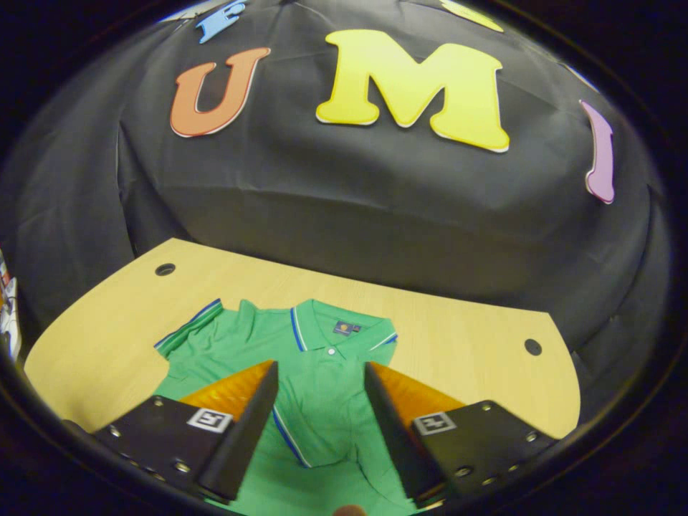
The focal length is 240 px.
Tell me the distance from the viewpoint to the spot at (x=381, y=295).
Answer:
46.0 cm
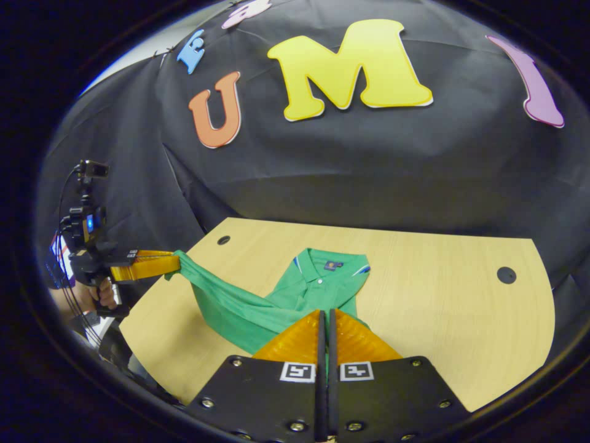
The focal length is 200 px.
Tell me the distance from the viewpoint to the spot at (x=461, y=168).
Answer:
29.2 cm
